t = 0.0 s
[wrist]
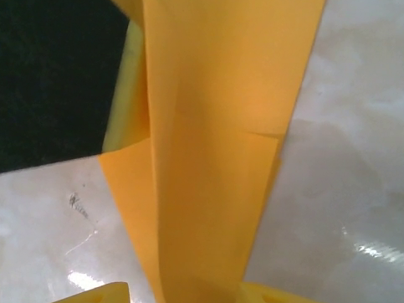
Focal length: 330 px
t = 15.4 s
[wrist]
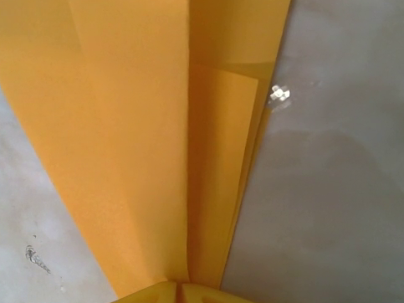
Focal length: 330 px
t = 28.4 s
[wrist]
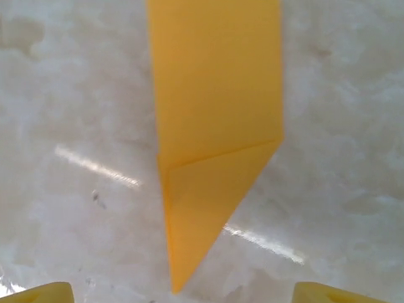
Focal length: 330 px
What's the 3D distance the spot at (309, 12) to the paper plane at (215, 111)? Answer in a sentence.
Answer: Measured point to point, the spot at (309, 12) and the paper plane at (215, 111) are 105 millimetres apart.
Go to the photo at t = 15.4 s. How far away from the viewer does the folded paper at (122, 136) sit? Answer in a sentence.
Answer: The folded paper at (122, 136) lies at roughly 83 millimetres from the camera.
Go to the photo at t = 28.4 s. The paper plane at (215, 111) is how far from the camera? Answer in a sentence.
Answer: The paper plane at (215, 111) sits 237 millimetres from the camera.
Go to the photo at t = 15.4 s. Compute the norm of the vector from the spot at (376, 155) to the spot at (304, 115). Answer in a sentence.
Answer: The distance of the spot at (376, 155) from the spot at (304, 115) is about 16 millimetres.
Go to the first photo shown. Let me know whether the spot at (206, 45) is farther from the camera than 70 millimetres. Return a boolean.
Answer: true
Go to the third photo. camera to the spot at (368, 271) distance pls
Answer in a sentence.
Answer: In camera coordinates, the spot at (368, 271) has a depth of 239 millimetres.
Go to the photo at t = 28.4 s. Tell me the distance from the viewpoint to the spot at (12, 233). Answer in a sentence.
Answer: From the lens, the spot at (12, 233) is about 209 millimetres away.
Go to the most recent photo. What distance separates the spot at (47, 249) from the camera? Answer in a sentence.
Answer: The camera is separated from the spot at (47, 249) by 210 millimetres.
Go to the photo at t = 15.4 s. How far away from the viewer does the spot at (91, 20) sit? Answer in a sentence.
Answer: The spot at (91, 20) has a depth from the camera of 79 millimetres.
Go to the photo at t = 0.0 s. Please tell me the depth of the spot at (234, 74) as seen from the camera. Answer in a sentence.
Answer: Measured from the camera, the spot at (234, 74) is 126 millimetres away.
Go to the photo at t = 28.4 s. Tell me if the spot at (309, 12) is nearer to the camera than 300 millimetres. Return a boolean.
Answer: true
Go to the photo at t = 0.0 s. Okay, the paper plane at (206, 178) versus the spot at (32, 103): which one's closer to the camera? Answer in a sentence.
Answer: Measured from the camera, the closer of the paper plane at (206, 178) and the spot at (32, 103) is the spot at (32, 103).
